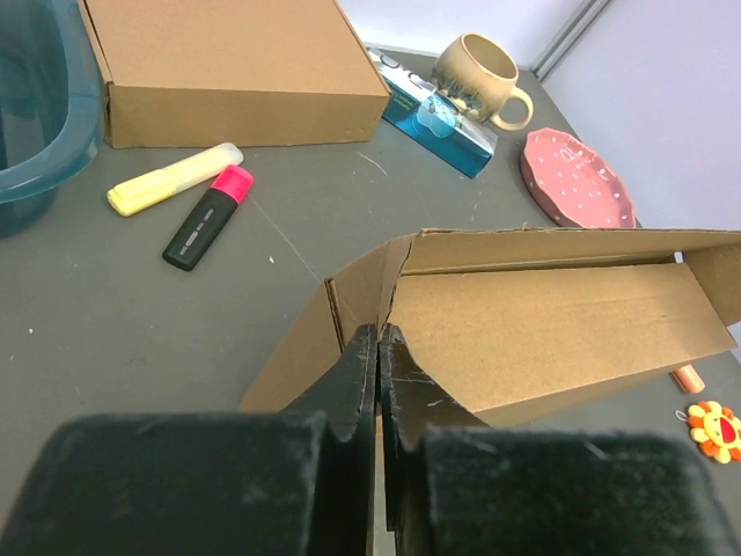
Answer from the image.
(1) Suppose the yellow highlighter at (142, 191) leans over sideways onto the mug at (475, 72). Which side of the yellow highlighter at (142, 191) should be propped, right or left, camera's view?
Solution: right
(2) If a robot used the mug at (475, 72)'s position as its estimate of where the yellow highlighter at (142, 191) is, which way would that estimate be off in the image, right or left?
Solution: right
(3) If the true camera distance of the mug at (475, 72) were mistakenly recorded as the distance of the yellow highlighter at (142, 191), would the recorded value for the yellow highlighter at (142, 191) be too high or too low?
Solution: too high
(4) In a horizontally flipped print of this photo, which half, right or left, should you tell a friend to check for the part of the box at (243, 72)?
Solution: right
